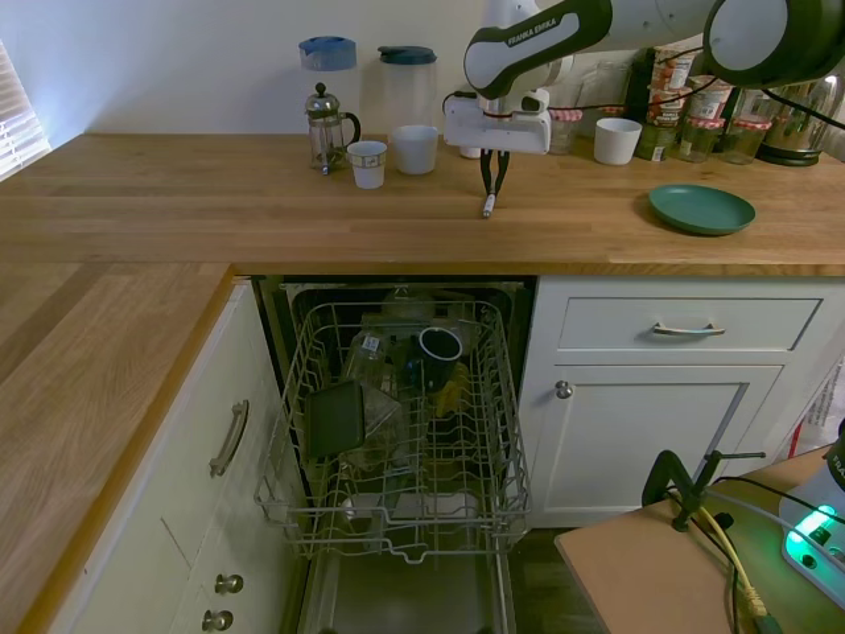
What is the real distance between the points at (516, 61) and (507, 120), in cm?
22.4
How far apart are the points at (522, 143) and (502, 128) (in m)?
0.045
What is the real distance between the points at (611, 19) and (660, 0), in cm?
5.6
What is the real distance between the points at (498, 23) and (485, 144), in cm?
20.8
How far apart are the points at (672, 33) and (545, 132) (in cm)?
33.1
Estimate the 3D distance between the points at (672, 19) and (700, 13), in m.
0.029
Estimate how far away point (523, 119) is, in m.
0.929
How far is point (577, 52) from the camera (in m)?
0.670
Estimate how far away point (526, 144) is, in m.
0.959
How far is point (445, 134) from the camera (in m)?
0.993
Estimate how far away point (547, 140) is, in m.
0.941
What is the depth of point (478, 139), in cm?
98.0
